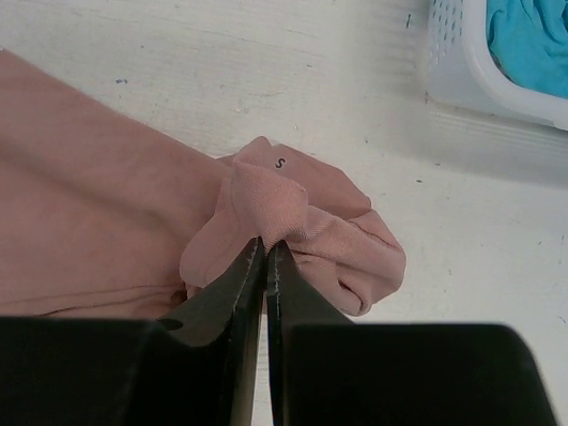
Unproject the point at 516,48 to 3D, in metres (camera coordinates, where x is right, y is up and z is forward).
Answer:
(0.179, 0.127, 0.317)

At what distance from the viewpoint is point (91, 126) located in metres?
0.248

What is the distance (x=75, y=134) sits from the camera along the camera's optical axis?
24.2 cm

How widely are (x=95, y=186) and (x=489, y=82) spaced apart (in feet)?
0.726

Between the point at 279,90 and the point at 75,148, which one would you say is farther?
the point at 279,90

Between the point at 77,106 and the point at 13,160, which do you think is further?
the point at 77,106

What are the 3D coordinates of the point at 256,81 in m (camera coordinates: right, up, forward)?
(-0.020, 0.092, 0.292)

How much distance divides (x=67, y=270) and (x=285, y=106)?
174 millimetres

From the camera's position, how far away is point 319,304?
9.0 cm

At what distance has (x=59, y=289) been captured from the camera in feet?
0.753

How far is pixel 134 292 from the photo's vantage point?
240mm

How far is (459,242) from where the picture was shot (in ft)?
1.064

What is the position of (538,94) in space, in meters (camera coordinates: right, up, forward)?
(0.138, 0.064, 0.223)

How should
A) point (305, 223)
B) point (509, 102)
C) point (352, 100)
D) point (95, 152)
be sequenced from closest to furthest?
point (305, 223), point (509, 102), point (95, 152), point (352, 100)

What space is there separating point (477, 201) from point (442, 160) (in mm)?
45

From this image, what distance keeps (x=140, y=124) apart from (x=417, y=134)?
0.202 m

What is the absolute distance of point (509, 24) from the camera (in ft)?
1.014

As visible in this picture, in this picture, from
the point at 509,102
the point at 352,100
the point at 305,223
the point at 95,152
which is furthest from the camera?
the point at 352,100

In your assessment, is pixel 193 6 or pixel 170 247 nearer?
pixel 170 247

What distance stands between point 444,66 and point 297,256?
19.2 cm

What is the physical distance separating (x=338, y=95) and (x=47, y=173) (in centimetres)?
19.8

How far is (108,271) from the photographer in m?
0.237

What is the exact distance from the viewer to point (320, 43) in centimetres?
30.5
